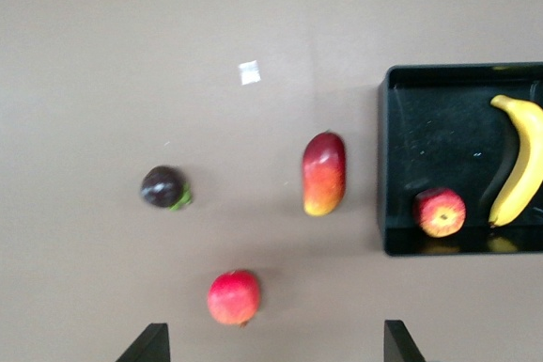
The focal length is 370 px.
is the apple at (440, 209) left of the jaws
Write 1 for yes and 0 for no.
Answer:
0
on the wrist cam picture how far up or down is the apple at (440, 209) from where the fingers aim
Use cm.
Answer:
Seen from the wrist camera, the apple at (440, 209) sits off the gripper axis vertically, at 0.9 centimeters up.
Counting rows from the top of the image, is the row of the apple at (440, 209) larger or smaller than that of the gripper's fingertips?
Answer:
The row number is smaller for the apple at (440, 209).
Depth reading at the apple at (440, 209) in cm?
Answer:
The apple at (440, 209) sits 50.3 centimeters from the camera.
